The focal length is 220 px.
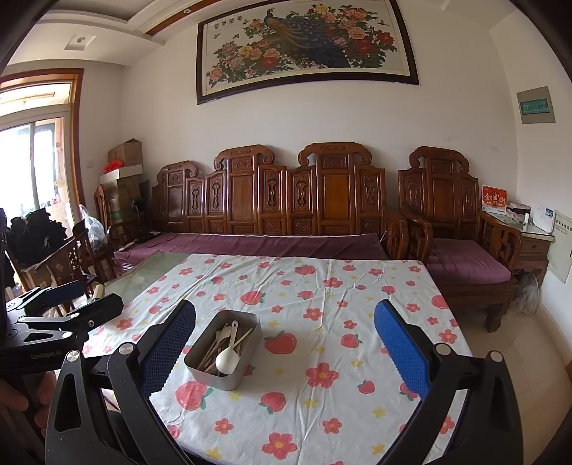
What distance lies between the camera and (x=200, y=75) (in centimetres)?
143.7

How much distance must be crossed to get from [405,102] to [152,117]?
2315 millimetres

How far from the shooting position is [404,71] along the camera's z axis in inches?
41.86

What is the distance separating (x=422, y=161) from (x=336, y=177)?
65.9 cm

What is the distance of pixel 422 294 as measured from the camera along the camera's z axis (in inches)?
24.09

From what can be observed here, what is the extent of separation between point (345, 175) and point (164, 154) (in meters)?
1.684

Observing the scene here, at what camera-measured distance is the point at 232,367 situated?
395 millimetres

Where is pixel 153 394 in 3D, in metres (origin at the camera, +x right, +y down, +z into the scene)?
(-0.290, 0.337, 0.332)

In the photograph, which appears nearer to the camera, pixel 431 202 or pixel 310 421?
pixel 310 421

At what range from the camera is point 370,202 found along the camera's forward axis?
4.641 feet

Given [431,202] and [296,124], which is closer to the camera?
[431,202]

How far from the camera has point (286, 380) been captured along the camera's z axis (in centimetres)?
39.7

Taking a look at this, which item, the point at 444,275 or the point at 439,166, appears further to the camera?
the point at 439,166

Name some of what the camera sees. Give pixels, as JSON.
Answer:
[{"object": "painting", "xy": [307, 50]}, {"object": "tin", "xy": [222, 349]}, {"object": "green wall plate", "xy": [535, 106]}, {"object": "red card", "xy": [494, 199]}]

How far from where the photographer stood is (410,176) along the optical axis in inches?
51.62

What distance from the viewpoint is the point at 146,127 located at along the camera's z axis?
1.764 m

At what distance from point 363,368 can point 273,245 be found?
1.071 metres

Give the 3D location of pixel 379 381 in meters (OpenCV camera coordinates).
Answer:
(0.196, 0.290, 0.358)
